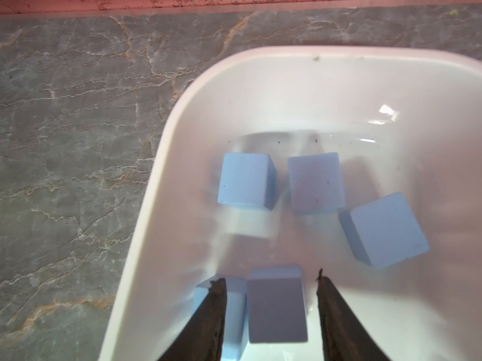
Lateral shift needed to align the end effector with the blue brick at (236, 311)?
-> Left: 0.7 in.
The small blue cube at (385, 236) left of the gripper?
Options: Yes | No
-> No
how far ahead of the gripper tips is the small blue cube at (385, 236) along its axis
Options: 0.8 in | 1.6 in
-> 0.8 in
